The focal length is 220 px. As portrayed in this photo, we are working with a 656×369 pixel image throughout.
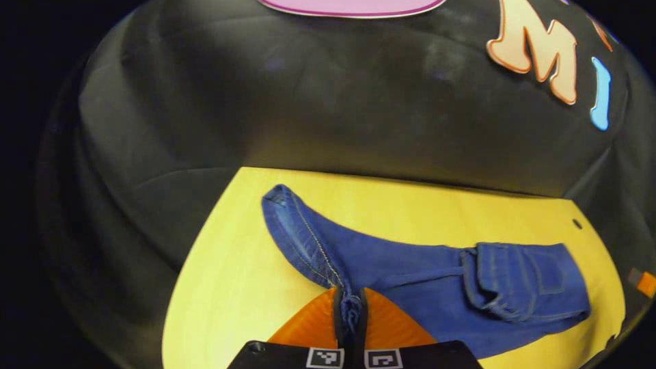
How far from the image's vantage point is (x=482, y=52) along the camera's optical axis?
217 mm

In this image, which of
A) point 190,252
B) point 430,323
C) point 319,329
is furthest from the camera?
point 190,252

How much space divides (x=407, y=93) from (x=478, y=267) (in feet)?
1.062

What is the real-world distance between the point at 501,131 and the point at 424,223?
0.265 metres

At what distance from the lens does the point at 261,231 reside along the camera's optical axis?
334 mm

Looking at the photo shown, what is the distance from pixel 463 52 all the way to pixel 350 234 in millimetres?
374

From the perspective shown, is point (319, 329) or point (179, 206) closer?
point (319, 329)

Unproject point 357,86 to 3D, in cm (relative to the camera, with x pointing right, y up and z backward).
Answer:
(4.1, 17.3, -30.5)

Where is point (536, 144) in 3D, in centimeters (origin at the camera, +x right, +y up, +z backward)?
(47.2, 12.0, -32.3)

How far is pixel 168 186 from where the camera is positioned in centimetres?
46.7

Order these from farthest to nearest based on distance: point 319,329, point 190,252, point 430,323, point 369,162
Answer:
point 369,162
point 190,252
point 430,323
point 319,329

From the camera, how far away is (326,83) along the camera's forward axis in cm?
30.7

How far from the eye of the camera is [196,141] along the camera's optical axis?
0.397 meters

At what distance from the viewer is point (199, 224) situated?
21.20 inches

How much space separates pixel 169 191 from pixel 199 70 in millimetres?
369

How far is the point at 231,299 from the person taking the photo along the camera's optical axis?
23.0 centimetres

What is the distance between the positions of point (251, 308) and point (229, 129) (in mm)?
346

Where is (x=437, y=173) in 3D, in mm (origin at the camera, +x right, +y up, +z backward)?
(233, 29, -426)

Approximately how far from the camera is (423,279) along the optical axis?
0.248 meters

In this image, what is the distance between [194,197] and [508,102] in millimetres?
741

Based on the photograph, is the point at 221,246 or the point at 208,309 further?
the point at 221,246

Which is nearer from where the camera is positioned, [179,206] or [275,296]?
[275,296]

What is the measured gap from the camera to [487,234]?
13.04 inches
